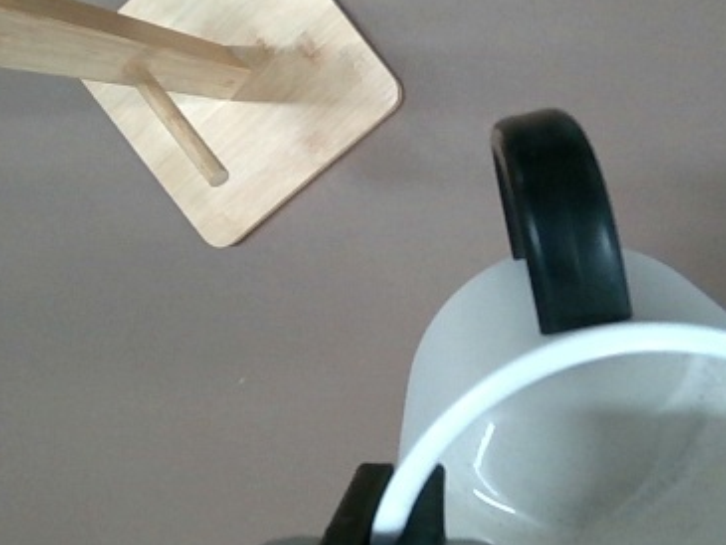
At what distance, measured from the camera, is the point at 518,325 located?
0.465 ft

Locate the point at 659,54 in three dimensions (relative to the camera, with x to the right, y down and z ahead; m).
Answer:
(0.173, -0.127, 0.430)

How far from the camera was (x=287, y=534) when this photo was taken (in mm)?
539

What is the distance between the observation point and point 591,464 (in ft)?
0.675

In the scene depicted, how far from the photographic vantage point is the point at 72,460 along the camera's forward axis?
57.3cm

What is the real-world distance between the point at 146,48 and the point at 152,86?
22 mm

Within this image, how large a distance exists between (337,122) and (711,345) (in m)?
0.378

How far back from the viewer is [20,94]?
0.539 m

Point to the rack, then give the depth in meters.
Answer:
(98,56), 0.339 meters

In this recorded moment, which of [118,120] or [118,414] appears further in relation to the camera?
[118,414]

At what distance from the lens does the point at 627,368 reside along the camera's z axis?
0.637 ft

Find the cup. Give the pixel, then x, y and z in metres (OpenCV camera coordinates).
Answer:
(675, 514), at (0.081, 0.063, 0.195)

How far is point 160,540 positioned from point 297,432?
0.134m

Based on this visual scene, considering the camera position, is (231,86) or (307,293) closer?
(231,86)

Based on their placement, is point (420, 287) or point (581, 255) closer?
point (581, 255)

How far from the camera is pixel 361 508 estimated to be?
14.3cm

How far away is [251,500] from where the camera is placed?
542mm

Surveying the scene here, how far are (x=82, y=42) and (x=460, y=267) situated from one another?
252mm

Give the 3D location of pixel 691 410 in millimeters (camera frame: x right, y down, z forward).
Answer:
(86, 36, 194)
